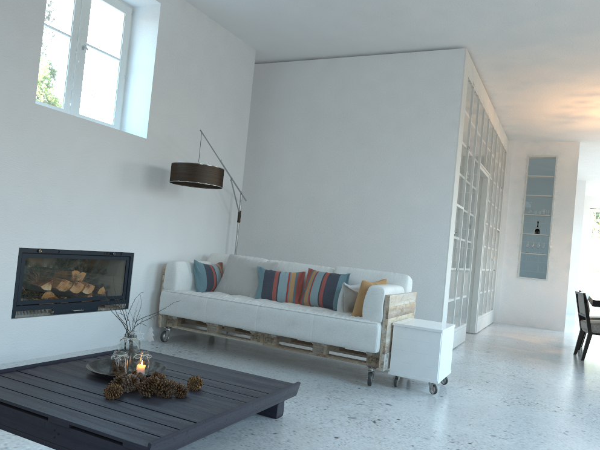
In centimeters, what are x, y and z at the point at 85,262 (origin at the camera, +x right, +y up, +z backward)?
(-172, -30, -431)

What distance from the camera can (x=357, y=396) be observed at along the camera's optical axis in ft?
12.2

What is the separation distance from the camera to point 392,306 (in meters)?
4.10

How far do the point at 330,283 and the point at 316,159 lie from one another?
1.96 m

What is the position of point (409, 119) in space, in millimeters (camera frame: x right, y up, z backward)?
(1170, 1131, -5754)

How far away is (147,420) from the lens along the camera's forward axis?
2311 mm

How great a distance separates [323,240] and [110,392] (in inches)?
150

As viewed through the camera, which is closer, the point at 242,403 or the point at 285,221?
the point at 242,403

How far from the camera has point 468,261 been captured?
21.9 ft

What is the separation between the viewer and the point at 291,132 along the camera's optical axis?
21.0 feet

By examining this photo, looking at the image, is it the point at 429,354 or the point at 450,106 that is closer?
the point at 429,354

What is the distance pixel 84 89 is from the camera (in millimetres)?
4556

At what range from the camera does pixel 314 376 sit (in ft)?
13.8

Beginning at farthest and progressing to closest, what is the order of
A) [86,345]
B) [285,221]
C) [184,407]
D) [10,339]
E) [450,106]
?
[285,221]
[450,106]
[86,345]
[10,339]
[184,407]

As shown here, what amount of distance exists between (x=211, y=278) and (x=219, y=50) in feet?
7.90

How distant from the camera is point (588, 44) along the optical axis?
5223 millimetres

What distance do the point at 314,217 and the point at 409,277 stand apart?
180 centimetres

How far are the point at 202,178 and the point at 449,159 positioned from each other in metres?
2.56

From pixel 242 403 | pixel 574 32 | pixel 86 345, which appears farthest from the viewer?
pixel 574 32

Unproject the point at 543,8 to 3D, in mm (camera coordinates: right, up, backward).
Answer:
(2081, 1853, -4592)

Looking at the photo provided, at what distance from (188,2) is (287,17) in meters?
0.96

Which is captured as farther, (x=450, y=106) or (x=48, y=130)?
(x=450, y=106)

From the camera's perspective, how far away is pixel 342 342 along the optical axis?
161 inches
